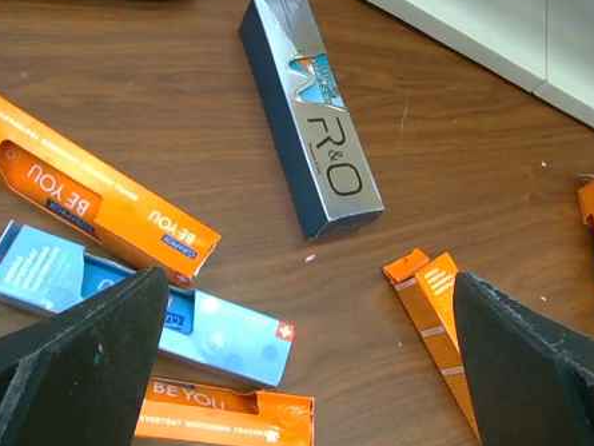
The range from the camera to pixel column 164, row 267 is 30.2 centimeters.
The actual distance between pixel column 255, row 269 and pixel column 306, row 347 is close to 6.2 centimeters.
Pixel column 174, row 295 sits 30.8 centimeters from the camera.
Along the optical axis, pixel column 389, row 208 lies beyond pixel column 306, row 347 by 6.3 centimeters.
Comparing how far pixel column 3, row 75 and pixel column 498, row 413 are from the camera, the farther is pixel column 3, row 75.
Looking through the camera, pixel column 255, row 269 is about 35.4 centimeters away.
